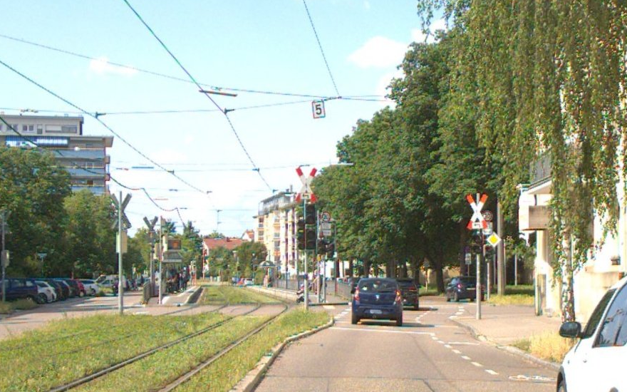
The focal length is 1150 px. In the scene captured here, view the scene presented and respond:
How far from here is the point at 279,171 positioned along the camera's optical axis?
1669 inches

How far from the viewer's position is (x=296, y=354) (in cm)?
2257

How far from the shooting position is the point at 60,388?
640 inches

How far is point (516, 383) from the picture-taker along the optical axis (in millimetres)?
17030

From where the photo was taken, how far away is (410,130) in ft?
242

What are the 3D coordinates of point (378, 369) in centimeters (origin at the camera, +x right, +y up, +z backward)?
(109, -277, -1914)

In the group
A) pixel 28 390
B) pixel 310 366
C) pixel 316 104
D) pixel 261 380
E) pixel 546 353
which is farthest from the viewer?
pixel 316 104

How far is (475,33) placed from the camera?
21.7m

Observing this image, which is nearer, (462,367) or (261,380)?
(261,380)

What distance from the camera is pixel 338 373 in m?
18.4

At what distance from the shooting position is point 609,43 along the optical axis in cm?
2182

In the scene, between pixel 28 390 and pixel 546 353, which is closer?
pixel 28 390

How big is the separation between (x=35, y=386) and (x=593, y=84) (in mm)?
10210

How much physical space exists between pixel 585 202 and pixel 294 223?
21.1 metres

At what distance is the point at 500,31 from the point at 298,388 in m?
7.79

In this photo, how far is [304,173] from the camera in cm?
4297

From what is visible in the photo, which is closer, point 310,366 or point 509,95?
point 310,366

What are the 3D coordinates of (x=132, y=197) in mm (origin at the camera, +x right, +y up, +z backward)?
(-6671, -48, -43033)

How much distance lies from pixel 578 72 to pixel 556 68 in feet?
3.94

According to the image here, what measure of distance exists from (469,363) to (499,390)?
5507 millimetres

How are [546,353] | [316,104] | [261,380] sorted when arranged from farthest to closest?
[316,104], [546,353], [261,380]

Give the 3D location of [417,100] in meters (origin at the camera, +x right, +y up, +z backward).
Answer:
(6.51, 5.63, -71.95)

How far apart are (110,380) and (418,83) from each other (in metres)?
59.6
